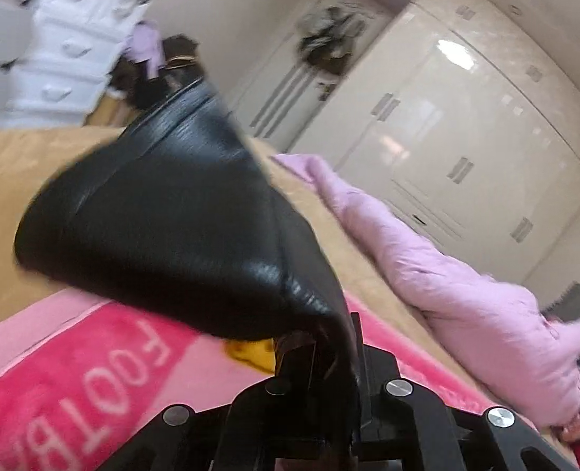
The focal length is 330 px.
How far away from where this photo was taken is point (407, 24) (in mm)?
2133

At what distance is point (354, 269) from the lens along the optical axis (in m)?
0.95

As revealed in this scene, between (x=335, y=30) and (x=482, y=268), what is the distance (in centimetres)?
262.4

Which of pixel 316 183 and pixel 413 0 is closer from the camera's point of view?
pixel 316 183

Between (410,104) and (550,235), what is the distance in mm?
1766

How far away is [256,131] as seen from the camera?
10.450 feet

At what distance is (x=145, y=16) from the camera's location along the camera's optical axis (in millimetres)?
1431

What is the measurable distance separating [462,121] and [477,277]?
73.78 inches

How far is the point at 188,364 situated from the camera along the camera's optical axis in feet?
1.05

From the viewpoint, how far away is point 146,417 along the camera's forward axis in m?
0.23

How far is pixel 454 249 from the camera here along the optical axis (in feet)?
8.31

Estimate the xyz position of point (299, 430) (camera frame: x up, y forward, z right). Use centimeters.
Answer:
(-4.7, 6.8, 0.1)

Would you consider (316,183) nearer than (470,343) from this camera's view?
No

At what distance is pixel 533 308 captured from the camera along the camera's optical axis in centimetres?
82.5

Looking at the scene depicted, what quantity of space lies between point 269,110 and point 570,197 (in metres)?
3.05

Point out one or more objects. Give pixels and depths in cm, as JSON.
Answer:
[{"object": "pink blanket", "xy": [89, 380], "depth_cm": 22.7}, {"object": "wardrobe", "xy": [449, 147], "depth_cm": 233.6}]

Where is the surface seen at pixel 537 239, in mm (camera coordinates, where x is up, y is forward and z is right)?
(-17, 2326, 2213)

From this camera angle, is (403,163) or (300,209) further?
(403,163)
